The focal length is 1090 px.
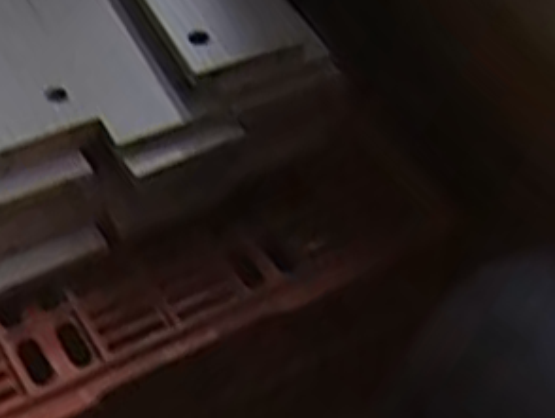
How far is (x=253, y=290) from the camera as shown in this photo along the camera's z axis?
731 mm

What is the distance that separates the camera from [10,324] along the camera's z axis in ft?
2.259

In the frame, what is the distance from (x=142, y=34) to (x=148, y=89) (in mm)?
39

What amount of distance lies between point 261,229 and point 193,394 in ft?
0.408

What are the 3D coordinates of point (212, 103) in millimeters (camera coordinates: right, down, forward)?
(-42, -68, 692)

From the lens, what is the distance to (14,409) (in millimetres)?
656

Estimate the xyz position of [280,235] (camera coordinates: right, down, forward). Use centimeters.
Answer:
(0.2, 1.8, 74.4)

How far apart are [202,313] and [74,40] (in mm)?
197

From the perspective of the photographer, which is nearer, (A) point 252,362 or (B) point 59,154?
(B) point 59,154

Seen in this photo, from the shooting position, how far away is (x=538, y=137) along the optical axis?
2.496 feet

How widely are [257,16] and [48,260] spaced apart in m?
0.207

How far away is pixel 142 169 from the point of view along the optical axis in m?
0.663

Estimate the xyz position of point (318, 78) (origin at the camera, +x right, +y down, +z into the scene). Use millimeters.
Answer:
(26, -85, 705)

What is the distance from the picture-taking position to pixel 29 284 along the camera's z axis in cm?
69.9

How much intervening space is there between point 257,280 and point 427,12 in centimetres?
25.5

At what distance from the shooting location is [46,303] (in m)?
0.700

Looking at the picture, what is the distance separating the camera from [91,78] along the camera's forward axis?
67.7 cm

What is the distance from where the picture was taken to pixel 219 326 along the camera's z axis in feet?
2.357

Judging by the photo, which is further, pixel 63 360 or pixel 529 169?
pixel 529 169

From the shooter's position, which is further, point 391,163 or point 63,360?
point 391,163

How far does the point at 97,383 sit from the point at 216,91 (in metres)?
0.198
